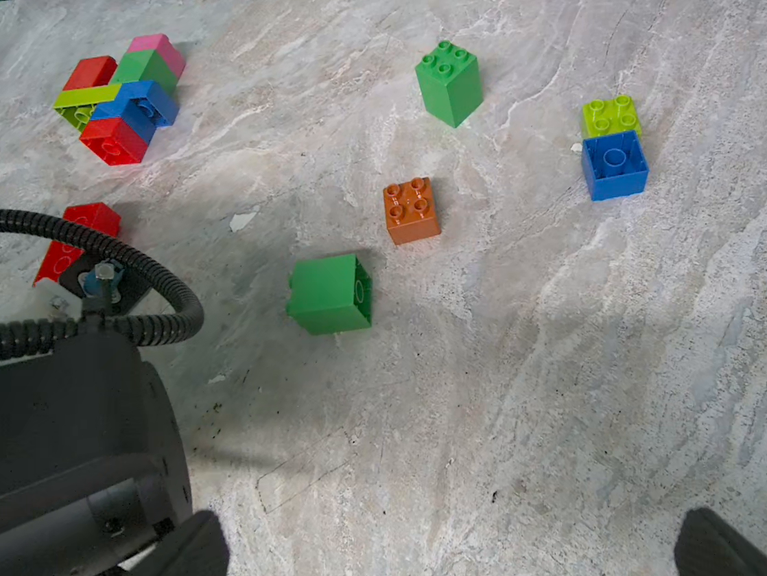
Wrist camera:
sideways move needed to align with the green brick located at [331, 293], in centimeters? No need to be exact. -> Left: 7 cm.
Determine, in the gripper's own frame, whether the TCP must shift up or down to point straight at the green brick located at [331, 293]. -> Down.
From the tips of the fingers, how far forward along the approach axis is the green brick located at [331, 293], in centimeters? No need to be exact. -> 17 cm.
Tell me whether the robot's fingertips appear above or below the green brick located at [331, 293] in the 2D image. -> Below.
